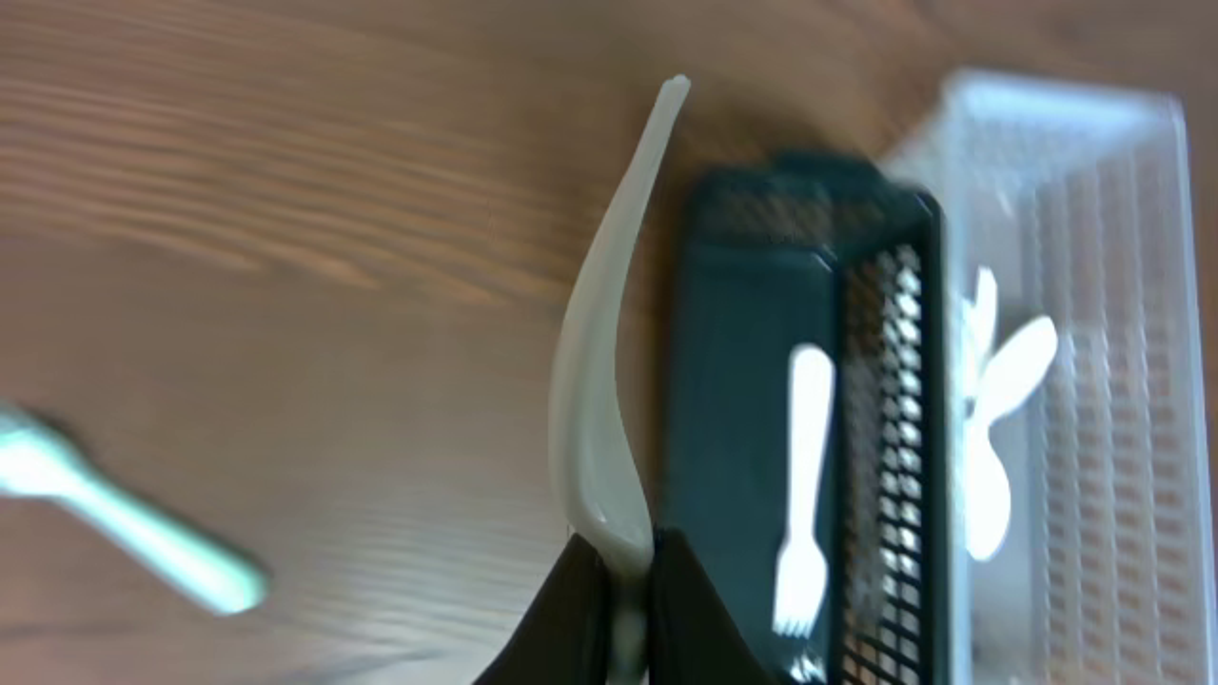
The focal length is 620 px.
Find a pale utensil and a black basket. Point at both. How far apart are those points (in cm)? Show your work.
Pale utensil: at (802, 579), depth ≈ 34.1 cm
Black basket: at (809, 240), depth ≈ 35.0 cm
Gap across the image ≈ 18.9 cm
Depth gap = 35.0 - 34.1 = 0.9 cm
Distance = √(gap across the image² + depth gap²) = √(18.9² + 0.9²) = 18.9 cm
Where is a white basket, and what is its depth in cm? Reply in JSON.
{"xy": [1051, 160], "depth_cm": 36.2}
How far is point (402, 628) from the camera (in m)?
0.314
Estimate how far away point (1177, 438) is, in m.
0.315
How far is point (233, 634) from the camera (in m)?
0.302
